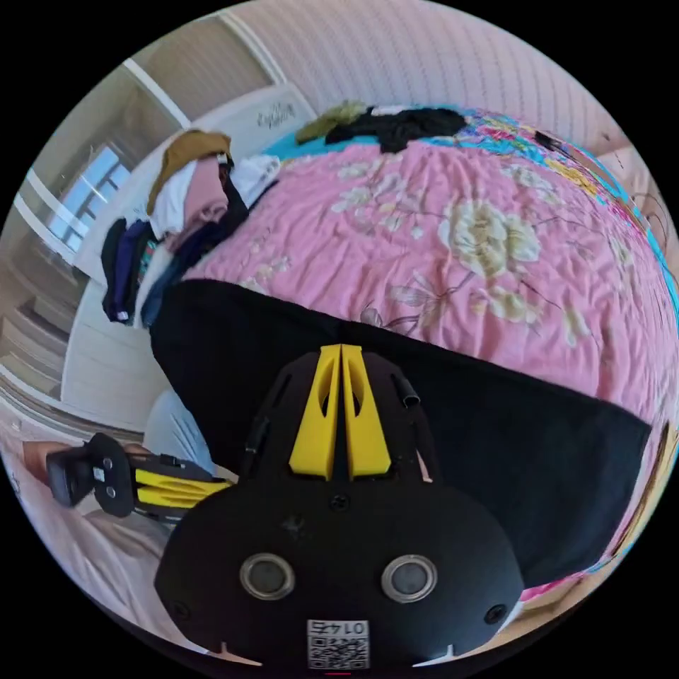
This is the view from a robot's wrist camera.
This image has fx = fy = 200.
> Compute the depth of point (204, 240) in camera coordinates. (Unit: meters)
Point (204, 240) sits about 0.734 meters away.
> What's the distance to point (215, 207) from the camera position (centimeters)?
58.6 centimeters.
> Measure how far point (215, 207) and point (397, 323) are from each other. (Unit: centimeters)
roughly 81.9 centimeters
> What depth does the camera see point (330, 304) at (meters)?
Close to 0.427 meters.
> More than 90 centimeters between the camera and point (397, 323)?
no
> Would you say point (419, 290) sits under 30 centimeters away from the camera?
no
